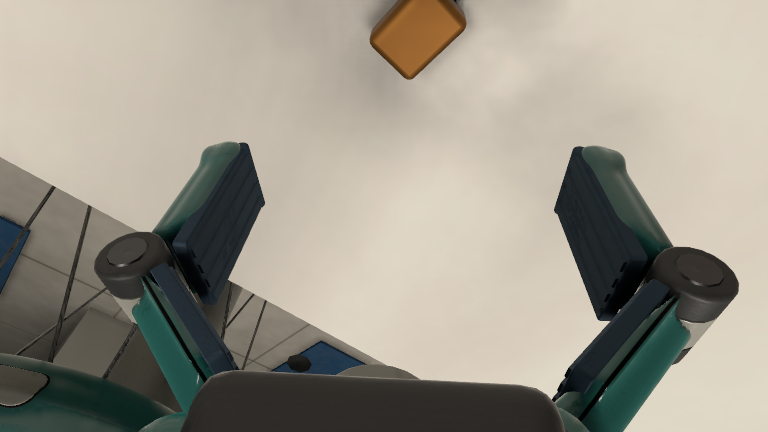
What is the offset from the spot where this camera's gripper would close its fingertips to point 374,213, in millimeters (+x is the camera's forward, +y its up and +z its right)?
(165, -11, -14)

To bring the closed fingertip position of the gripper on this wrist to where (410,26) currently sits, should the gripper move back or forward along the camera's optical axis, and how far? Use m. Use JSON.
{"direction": "forward", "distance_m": 0.062}

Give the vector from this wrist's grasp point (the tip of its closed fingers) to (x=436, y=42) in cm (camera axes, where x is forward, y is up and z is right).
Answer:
(6.6, 6.9, 1.8)

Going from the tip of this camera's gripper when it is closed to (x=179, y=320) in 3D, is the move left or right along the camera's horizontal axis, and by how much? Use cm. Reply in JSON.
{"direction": "left", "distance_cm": 4.7}

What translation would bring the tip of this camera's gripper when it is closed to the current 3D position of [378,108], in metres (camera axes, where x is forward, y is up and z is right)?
(0.111, 0.049, -0.010)

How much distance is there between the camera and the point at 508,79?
229 millimetres

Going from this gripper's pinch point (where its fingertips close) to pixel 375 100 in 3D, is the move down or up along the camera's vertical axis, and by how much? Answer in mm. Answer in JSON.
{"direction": "up", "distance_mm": 53}

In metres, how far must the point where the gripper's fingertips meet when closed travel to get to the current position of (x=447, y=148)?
0.132

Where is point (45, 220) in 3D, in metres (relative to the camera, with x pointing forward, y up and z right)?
(1.445, -0.015, -1.150)

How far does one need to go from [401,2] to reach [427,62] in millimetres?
30

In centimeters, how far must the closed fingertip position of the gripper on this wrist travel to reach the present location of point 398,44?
9.7

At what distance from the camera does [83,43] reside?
0.762 feet

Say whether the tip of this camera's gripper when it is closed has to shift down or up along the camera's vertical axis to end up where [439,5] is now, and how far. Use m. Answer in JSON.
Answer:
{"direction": "up", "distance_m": 0.081}

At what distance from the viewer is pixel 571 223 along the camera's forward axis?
0.410 ft

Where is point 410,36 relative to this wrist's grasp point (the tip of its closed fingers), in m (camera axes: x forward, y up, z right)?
(0.065, 0.071, 0.005)

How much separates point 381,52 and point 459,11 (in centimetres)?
4.0

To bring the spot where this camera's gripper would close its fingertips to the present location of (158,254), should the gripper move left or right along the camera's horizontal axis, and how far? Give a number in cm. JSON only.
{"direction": "left", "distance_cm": 5.8}

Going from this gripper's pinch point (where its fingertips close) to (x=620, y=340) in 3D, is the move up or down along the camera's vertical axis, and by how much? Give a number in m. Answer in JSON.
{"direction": "down", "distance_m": 0.036}

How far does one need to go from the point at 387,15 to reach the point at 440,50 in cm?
3.0

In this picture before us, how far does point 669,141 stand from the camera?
9.74 inches
